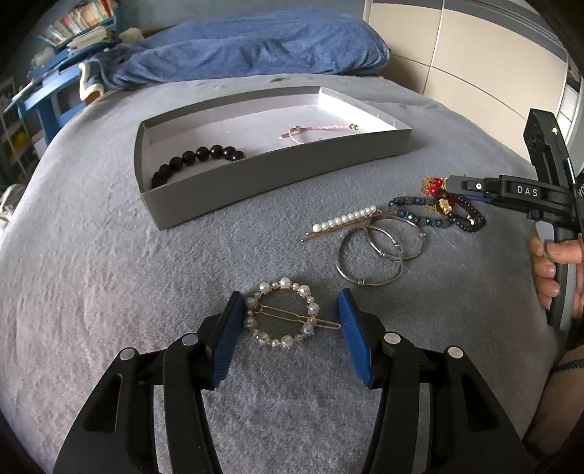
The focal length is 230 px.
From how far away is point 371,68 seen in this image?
29.93 inches

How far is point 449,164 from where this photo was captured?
255 millimetres

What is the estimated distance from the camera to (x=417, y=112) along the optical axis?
1.459 ft

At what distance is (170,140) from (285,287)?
0.25 m

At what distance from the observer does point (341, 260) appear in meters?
0.14

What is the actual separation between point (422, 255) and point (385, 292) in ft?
0.16

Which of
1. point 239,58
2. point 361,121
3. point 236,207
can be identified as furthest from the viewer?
point 239,58

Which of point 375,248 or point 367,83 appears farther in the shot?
point 367,83

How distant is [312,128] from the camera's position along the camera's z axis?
0.859ft

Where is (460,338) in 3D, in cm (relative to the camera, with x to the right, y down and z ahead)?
(10.4, 6.1, 10.1)

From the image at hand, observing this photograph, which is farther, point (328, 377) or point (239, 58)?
point (239, 58)

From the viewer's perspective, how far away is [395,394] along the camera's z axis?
0.159ft

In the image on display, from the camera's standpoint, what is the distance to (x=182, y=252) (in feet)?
0.44

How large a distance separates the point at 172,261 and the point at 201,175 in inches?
2.28

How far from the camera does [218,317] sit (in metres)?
0.09

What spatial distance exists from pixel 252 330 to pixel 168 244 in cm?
8.4

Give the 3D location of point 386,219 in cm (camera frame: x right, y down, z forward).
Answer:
(7.4, -1.7, 16.6)

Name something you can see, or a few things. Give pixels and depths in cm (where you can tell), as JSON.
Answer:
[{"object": "grey tray", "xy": [256, 182], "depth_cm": 16.2}, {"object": "pink cord bracelet", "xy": [318, 129]}, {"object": "ornament", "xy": [434, 189], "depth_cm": 19.1}, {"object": "blue duvet", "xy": [248, 47]}, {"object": "round pearl hair clip", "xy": [283, 317], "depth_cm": 11.2}, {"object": "pearl bar clip", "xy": [343, 221], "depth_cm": 15.5}]
